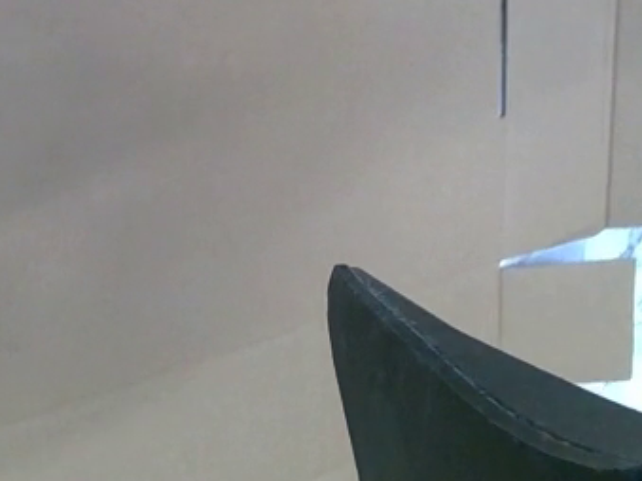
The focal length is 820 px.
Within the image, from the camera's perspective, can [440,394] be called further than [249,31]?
No

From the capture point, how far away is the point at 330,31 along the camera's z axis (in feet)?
0.916

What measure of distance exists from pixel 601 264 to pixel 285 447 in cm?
17.6

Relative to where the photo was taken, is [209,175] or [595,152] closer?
[209,175]

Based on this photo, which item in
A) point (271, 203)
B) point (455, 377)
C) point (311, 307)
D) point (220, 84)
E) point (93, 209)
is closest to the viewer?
point (455, 377)

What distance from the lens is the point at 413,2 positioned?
30.4 cm

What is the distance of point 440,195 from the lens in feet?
1.090

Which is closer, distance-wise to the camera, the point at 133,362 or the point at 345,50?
the point at 133,362

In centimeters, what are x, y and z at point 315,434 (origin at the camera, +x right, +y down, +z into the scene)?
(-0.4, 7.0, 31.0)

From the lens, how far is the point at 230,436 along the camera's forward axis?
0.925ft

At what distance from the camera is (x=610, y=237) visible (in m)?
0.420

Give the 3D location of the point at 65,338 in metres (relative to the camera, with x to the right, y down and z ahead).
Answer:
(-0.074, 0.029, 0.232)

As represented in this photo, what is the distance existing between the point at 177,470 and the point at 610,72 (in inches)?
10.13

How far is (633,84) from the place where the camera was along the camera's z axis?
39.1 centimetres

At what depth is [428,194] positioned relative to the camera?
327 mm

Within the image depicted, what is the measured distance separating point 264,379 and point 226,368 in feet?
0.058

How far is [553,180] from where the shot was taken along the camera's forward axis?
378 millimetres

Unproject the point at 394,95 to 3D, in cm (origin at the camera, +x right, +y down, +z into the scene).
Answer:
(2.5, -5.3, 30.5)

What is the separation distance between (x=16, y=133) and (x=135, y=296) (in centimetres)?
6.4

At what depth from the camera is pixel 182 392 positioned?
0.265 metres

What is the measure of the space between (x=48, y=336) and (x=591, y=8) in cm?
27.3

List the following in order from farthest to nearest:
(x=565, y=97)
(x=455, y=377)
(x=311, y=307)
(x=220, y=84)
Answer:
(x=565, y=97), (x=311, y=307), (x=220, y=84), (x=455, y=377)

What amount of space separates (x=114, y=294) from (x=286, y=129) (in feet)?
0.263
